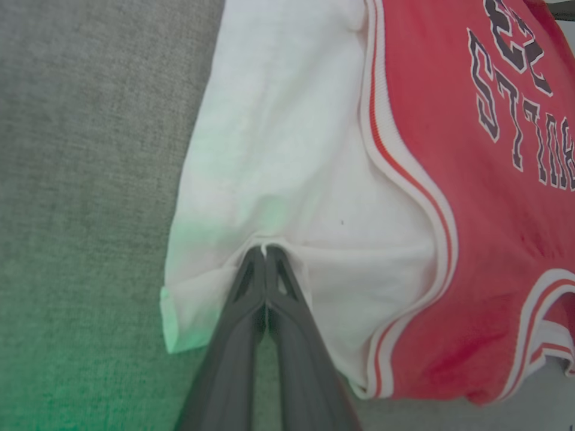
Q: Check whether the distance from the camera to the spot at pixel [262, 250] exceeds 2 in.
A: Yes.
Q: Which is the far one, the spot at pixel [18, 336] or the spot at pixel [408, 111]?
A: The spot at pixel [408, 111].
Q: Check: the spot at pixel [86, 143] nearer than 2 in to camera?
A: No.
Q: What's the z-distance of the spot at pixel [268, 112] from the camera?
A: 4.1 in.
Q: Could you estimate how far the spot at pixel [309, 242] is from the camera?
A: 4.2 in.
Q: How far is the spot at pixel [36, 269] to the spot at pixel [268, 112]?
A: 3.3 in.
